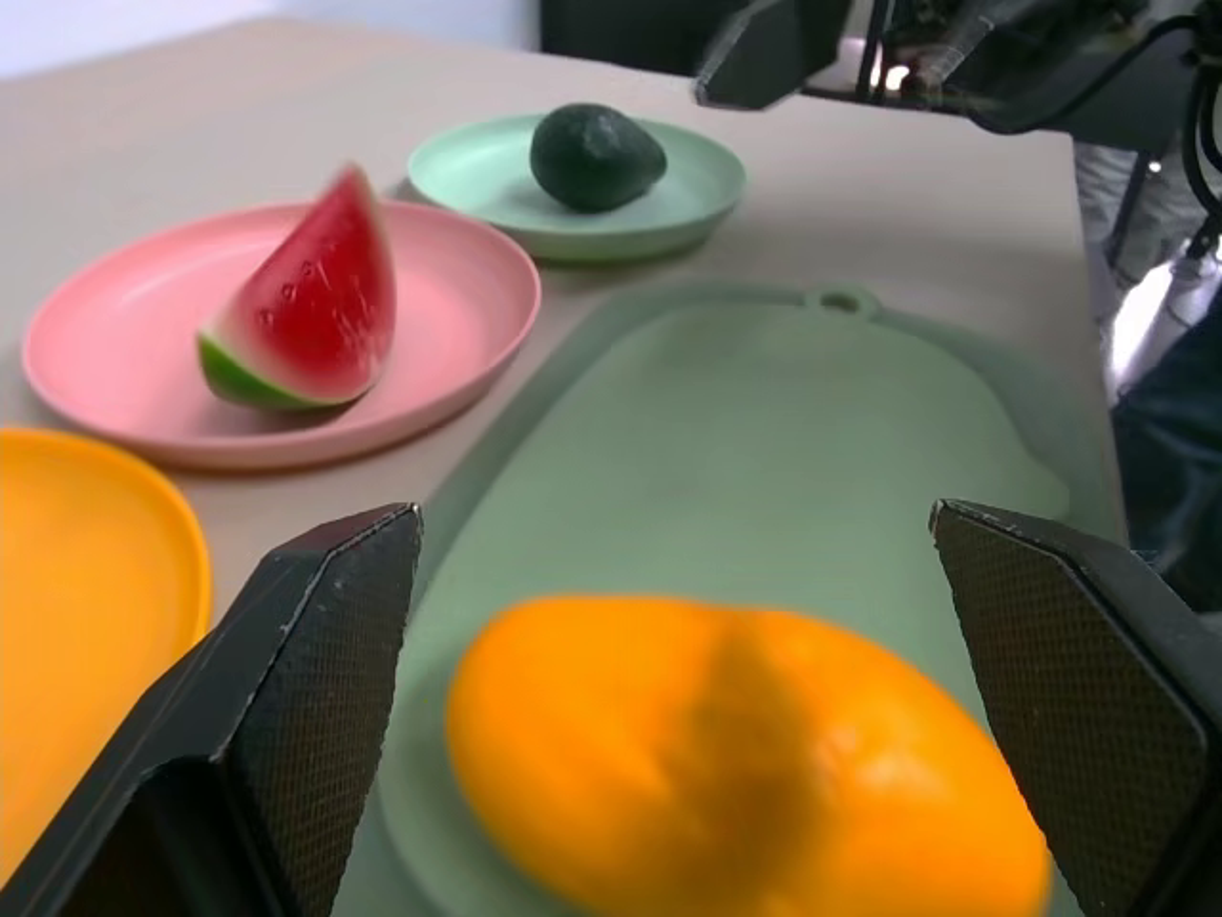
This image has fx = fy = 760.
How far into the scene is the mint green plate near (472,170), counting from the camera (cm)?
about 45.4 centimetres
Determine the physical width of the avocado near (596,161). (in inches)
about 2.4 inches
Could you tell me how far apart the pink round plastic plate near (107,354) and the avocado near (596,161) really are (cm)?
about 24.4 centimetres
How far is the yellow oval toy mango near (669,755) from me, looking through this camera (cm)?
about 12.1 centimetres
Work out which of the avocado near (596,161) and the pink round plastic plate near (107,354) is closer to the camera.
the pink round plastic plate
